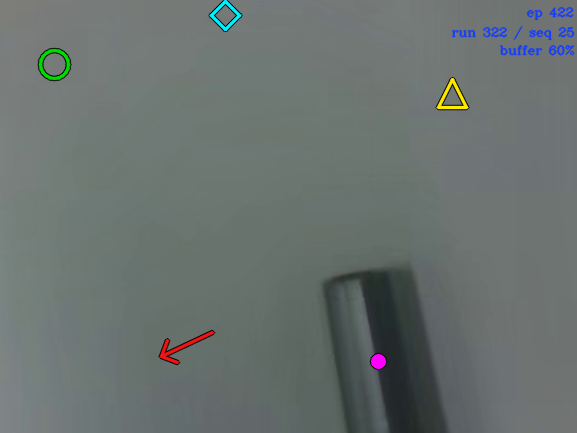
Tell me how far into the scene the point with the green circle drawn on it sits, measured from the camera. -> 17.5 centimeters.
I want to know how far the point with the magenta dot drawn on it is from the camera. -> 17.4 centimeters.
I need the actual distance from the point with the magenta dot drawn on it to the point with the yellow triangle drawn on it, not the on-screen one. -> 5.1 centimeters.
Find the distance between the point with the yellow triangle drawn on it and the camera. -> 18.7 centimeters.
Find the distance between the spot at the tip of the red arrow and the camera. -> 17.7 centimeters.
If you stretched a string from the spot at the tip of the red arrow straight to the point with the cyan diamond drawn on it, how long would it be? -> 6.1 centimeters.
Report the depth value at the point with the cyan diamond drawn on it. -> 18.0 centimeters.
